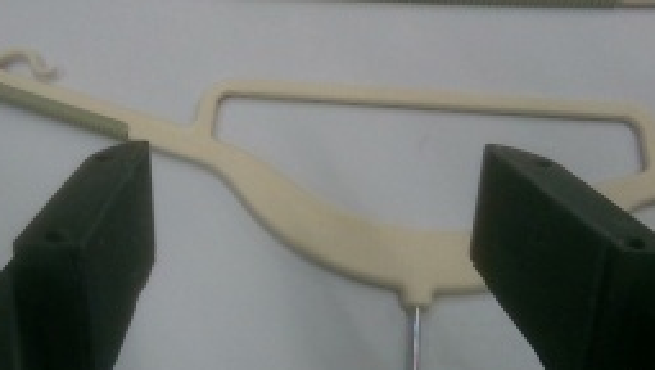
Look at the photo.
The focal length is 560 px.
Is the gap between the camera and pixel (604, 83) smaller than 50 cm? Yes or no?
yes
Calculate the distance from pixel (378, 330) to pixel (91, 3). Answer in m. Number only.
0.172
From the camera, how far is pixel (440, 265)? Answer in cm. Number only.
17.7
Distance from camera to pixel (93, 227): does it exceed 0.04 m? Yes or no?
yes
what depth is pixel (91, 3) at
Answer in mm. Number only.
221
